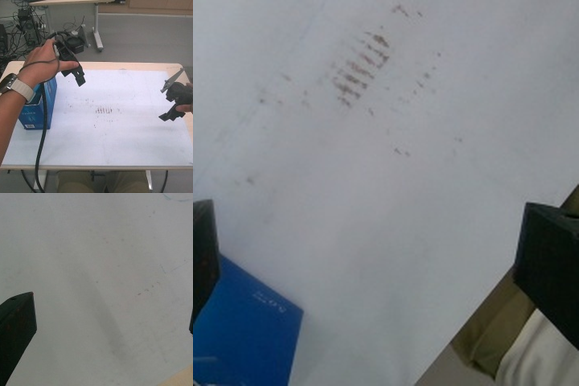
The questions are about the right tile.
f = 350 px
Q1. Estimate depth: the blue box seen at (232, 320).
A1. 24.6 cm

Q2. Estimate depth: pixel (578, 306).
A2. 8.2 cm

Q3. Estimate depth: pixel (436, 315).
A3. 36.2 cm

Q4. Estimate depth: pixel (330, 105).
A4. 32.8 cm

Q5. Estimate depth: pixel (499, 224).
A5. 36.4 cm

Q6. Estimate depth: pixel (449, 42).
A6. 34.2 cm

